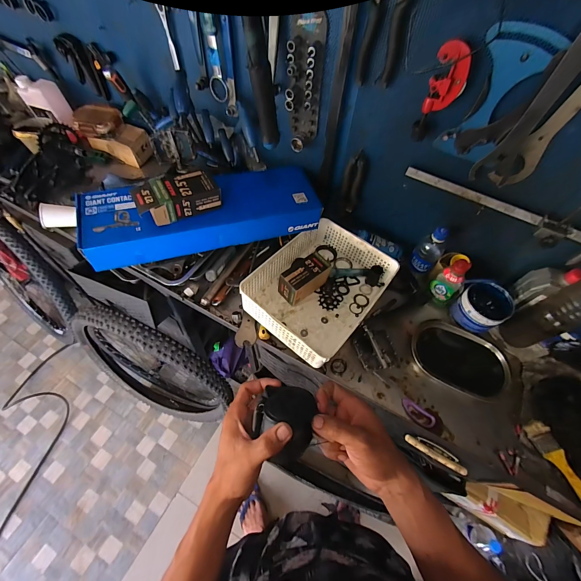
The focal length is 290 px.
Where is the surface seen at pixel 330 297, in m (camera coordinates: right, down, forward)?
(0.099, 0.017, 0.722)

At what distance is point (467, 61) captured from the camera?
0.444 m

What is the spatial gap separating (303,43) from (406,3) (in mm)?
185

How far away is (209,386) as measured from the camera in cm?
98.3

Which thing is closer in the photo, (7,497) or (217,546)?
(217,546)

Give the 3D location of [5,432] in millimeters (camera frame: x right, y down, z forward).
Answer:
(-1246, 620, 1275)

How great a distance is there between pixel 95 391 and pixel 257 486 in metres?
0.881

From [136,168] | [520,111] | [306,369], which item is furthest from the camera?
[136,168]

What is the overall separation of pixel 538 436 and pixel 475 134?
1.947ft

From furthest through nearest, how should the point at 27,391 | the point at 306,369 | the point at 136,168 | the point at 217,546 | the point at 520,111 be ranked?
the point at 27,391 > the point at 136,168 > the point at 306,369 > the point at 520,111 > the point at 217,546

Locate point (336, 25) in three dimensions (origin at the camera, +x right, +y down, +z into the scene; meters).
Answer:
(0.081, -0.465, 0.510)

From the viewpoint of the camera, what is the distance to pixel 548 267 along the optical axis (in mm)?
640

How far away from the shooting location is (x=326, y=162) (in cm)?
71.5

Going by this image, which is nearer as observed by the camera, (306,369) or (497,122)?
(497,122)

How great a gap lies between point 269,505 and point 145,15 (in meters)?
1.601

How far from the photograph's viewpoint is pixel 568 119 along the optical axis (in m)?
0.453

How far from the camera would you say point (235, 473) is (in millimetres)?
320

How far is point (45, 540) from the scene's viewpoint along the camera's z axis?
1097 millimetres

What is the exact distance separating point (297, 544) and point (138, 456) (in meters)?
1.099

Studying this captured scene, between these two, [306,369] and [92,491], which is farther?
[92,491]

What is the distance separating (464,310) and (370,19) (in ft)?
1.935

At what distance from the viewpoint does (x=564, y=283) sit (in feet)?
1.982

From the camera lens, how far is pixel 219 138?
2.480 feet
